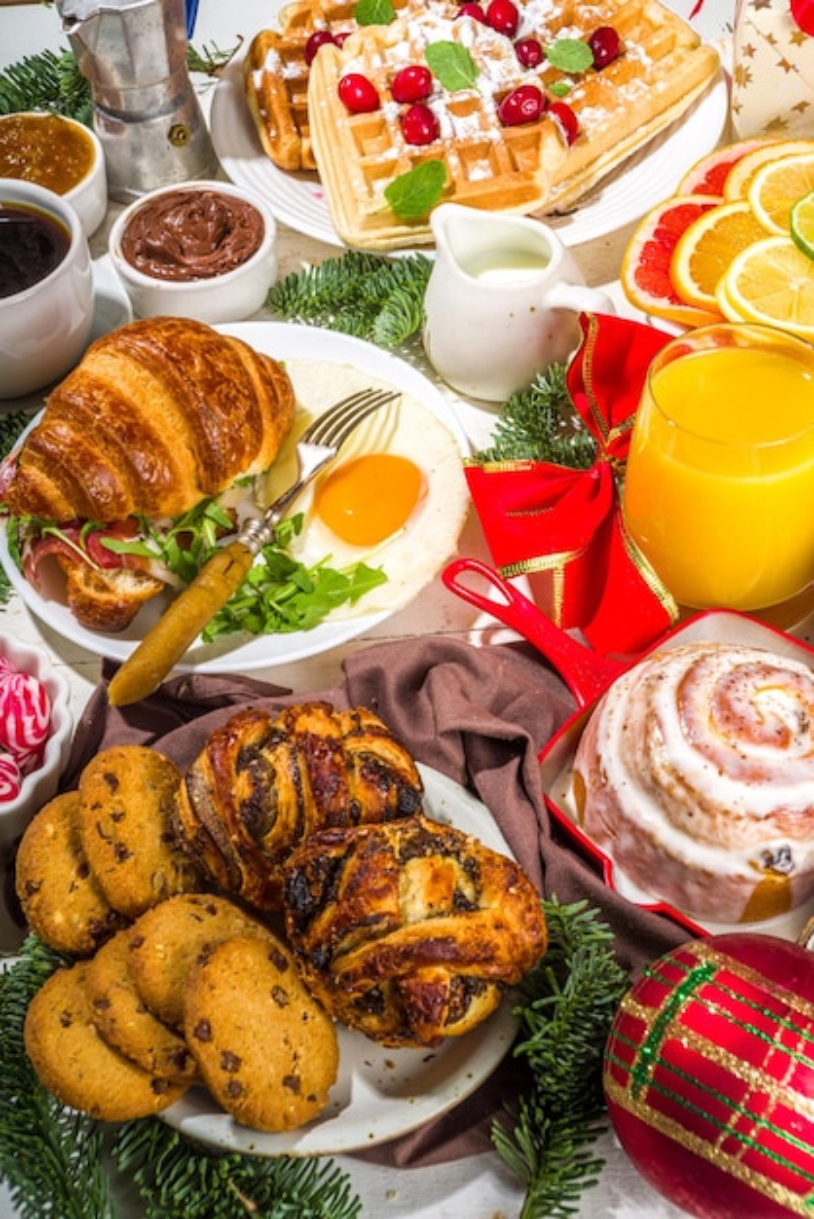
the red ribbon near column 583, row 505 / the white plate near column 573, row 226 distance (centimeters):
22.9
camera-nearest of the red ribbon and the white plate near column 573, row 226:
red ribbon
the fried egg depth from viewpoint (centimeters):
105.2
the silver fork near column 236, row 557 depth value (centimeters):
98.1
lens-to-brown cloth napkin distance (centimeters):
93.0
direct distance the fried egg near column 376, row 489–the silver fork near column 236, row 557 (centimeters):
10.5
